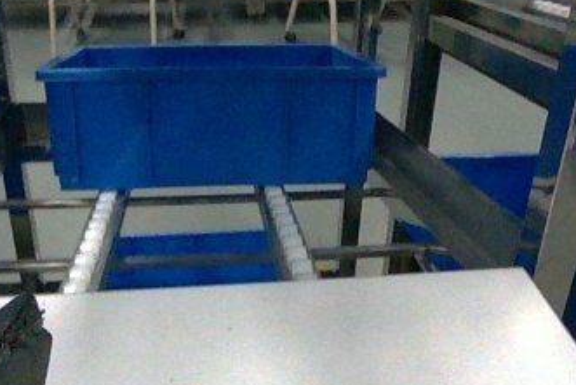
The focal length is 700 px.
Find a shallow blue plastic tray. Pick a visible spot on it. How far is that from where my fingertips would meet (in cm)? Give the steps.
Where the fingertips would meet: pixel (334, 319), depth: about 10.1 cm
Shallow blue plastic tray: pixel (166, 115), depth: about 95.3 cm
Ahead = object depth - fingertip depth = 95.3 - 10.1 = 85.2 cm
Right of the fingertips: about -15.5 cm
Down from the fingertips: about -8.5 cm
Total distance = sqrt(ahead^2 + right^2 + down^2) = sqrt(85.2^2 + (-15.5)^2 + (-8.5)^2) = 87.0 cm
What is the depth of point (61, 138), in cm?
94.9
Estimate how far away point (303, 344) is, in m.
0.504
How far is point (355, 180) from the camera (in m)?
1.010
